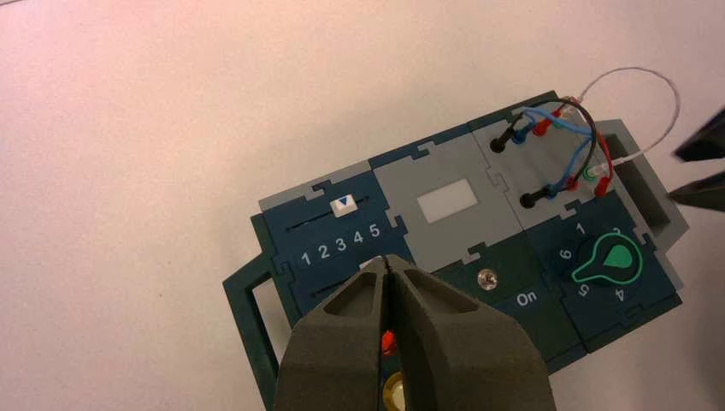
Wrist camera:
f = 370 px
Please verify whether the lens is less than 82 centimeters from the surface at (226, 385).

Yes

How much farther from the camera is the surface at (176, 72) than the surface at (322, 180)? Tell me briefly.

The surface at (176, 72) sits 10.8 centimeters further back.

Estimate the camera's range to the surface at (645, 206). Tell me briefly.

It's 34.8 centimeters away.

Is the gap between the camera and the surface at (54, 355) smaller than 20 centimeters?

No

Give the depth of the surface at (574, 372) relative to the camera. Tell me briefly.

37.6 centimeters or so.

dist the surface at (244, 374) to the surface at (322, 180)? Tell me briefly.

Estimated: 20.1 centimeters.

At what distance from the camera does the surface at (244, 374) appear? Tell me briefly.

Around 35.0 centimeters.

